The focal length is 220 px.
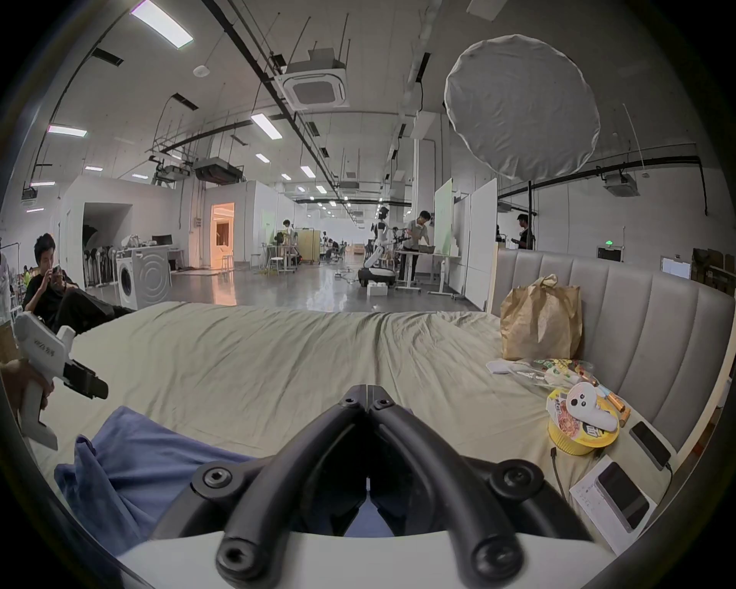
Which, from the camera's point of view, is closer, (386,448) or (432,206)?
(386,448)

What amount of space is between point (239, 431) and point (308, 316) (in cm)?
66.0

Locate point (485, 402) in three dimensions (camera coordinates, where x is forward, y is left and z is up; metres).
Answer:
(0.401, -0.260, -0.238)

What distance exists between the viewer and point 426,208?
5484 millimetres

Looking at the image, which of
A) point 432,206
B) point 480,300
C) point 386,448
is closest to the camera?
point 386,448

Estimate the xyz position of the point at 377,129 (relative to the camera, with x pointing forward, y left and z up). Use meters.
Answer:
(5.363, -0.260, 5.008)

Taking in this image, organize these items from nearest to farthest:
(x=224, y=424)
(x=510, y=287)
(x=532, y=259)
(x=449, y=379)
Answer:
(x=224, y=424), (x=449, y=379), (x=532, y=259), (x=510, y=287)

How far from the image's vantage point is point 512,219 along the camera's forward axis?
22.809 feet

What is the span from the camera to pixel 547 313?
19.65 inches

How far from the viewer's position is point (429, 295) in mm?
3686

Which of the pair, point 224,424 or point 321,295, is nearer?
point 224,424

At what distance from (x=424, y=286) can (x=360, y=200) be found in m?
4.037

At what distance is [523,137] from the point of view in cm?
71.9

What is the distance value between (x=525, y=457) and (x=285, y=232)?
267.50 inches

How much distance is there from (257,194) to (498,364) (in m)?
7.469

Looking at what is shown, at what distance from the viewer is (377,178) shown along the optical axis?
697.0cm

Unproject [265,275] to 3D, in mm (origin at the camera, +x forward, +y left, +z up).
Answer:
(5129, 2604, 493)

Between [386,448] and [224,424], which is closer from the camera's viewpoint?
[386,448]

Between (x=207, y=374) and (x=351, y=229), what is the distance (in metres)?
6.879

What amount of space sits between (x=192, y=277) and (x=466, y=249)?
6582 millimetres

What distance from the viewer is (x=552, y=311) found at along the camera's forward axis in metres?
0.488

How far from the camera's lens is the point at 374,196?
712.4cm

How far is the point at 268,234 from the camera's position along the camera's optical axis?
21.923 ft
